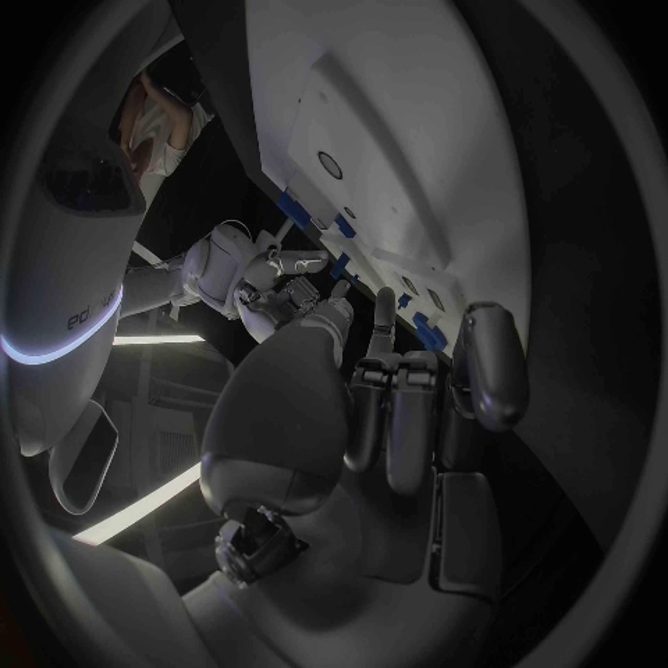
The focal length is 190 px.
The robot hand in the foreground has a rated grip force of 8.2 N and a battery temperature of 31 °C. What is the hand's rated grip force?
The hand's rated grip force is 8.2 N.
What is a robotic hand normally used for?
Grasping and handling objects
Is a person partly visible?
Yes, part of a person can be seen at the upper left.
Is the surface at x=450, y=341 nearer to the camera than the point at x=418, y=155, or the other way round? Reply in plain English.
Pretty sure it's the point at x=418, y=155.
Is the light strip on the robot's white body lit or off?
The light strip is lit.
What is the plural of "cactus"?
Cacti or cactuses
